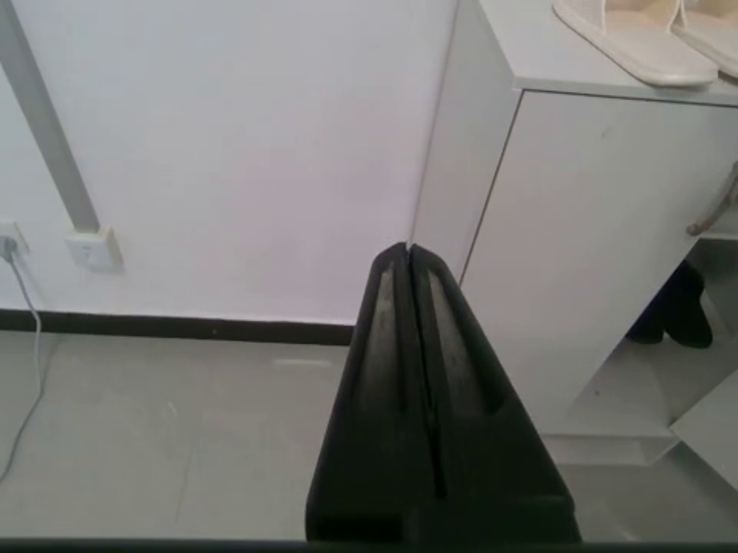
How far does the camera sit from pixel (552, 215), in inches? ~21.6 in.
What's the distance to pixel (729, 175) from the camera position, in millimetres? ~522 mm.
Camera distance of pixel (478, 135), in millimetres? ~549 mm.
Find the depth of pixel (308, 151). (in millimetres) ~843 mm.
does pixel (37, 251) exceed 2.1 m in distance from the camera No.
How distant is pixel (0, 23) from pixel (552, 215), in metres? ~0.768 m.
